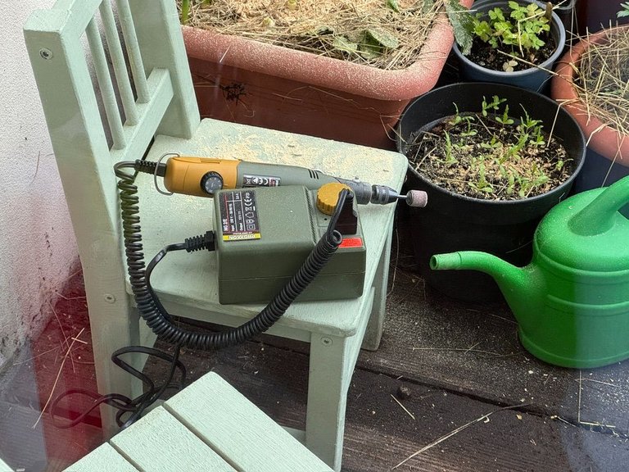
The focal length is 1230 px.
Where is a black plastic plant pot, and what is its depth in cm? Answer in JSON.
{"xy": [477, 213], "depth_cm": 134.3}
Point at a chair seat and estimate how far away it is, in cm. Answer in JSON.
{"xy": [199, 215], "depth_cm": 112.8}
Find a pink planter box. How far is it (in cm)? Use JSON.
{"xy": [308, 86], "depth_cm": 136.5}
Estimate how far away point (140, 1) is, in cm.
113.2
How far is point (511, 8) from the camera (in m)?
1.55
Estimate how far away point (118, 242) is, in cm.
108.0
